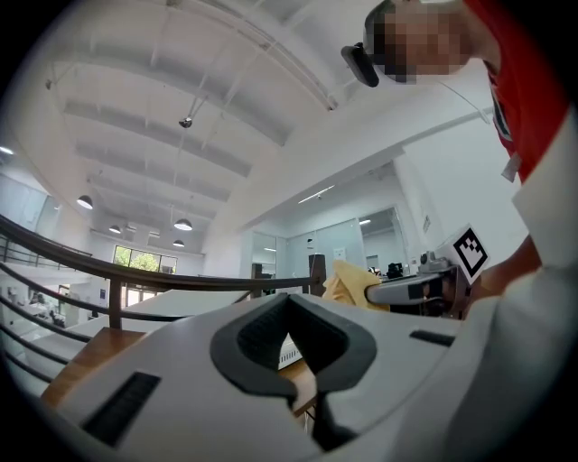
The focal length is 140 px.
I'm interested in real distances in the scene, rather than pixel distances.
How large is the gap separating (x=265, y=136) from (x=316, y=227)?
2806mm

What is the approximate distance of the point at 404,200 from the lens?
250.6 cm

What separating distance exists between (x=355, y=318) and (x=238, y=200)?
160.12 inches

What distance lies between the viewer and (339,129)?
1640 mm

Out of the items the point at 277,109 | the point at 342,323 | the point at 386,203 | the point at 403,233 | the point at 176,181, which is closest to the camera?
the point at 342,323

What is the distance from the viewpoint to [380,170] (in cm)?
289.9

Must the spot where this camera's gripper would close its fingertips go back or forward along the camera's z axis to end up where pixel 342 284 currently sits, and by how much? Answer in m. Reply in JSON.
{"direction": "forward", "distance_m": 0.079}

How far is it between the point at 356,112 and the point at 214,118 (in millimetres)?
2603

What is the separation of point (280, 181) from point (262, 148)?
51.58 inches

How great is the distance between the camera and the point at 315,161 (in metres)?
1.867

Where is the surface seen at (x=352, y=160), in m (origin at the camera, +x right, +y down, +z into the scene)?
(0.777, -0.800, 1.416)

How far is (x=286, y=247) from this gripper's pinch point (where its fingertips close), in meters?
4.790

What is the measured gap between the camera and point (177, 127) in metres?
2.133

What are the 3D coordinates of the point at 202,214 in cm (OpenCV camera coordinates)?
(-357.7, -59.7, 532.1)

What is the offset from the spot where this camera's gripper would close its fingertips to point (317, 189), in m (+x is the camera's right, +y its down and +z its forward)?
(0.447, -0.615, 1.823)

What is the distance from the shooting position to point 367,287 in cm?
17.3

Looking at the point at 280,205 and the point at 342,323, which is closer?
the point at 342,323

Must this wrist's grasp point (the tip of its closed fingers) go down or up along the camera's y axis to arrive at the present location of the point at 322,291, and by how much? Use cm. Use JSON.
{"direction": "down", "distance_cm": 67.8}

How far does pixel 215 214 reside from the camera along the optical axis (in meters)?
5.597

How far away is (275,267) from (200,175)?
12.270 feet

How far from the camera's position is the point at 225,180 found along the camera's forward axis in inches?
156.50

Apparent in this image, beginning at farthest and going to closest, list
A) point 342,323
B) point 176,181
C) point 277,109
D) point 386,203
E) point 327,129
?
point 176,181 → point 386,203 → point 277,109 → point 327,129 → point 342,323

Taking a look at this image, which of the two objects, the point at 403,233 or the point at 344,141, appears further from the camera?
the point at 403,233

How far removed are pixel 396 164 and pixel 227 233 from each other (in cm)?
477.3

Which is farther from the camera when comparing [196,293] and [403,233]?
[403,233]

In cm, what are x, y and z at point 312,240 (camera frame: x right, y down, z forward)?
(29.8, 14.2, 156.2)

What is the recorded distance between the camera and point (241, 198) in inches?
143.92
